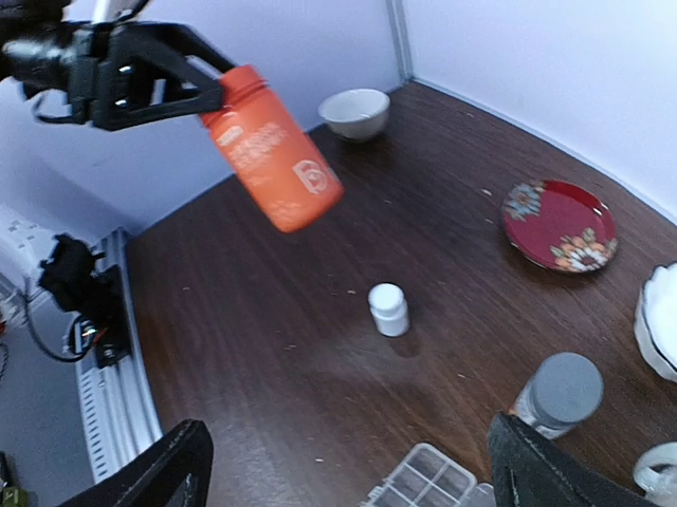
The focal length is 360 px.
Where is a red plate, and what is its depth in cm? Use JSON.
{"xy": [557, 224], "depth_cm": 40.2}
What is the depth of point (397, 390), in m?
0.335
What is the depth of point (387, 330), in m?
0.363
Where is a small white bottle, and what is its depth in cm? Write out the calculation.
Pixel: (388, 308)
Opposite edges: (372, 315), (406, 304)
Size in pixels = √((406 - 372)² + (315 - 304)²) = 36 px
Real size ≈ 3.6 cm
Distance = focal length · real size / size in pixels = 360 · 3.6 / 36 = 36.0 cm
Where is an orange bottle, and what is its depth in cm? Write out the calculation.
Pixel: (288, 176)
Opposite edges: (235, 171), (298, 126)
Size in pixels = √((298 - 235)² + (171 - 126)²) = 77 px
Real size ≈ 4.9 cm
Distance = focal length · real size / size in pixels = 360 · 4.9 / 77 = 22.9 cm
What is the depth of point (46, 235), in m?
0.366
